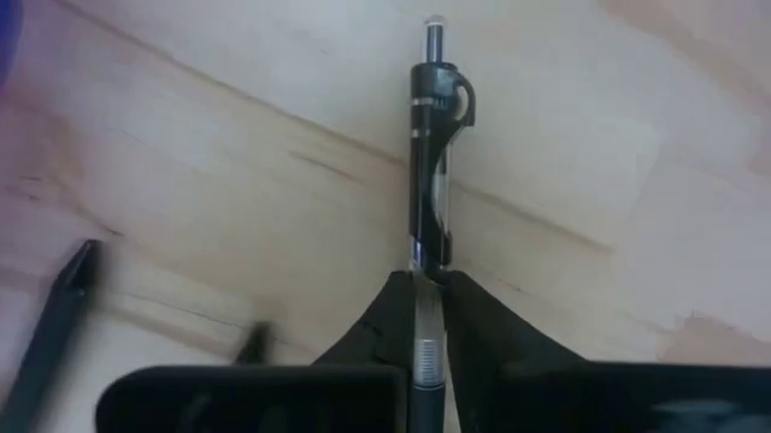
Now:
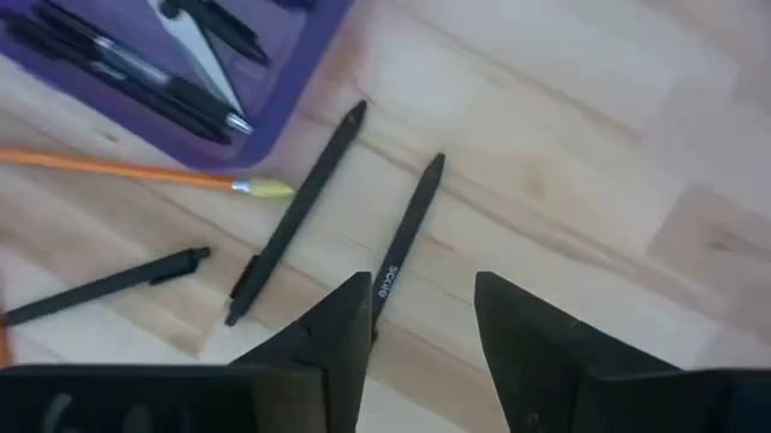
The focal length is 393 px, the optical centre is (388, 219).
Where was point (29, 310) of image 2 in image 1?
out of view
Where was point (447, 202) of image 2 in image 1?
hidden
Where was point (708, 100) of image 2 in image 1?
[677, 183]
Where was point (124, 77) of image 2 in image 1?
out of view
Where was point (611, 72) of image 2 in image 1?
[517, 150]
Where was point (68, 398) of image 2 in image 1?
on the gripper
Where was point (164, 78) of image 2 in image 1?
out of view
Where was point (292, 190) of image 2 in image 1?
out of view
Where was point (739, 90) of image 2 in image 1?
[720, 163]
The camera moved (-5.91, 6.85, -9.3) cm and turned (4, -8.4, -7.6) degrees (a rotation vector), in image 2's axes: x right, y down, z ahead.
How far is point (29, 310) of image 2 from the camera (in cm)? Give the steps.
Match in image 1: out of view, so can't triangulate
Depth ≈ 23.3 cm
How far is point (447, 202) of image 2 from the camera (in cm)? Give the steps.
Match in image 1: hidden, so can't triangulate
Depth ≈ 21.0 cm
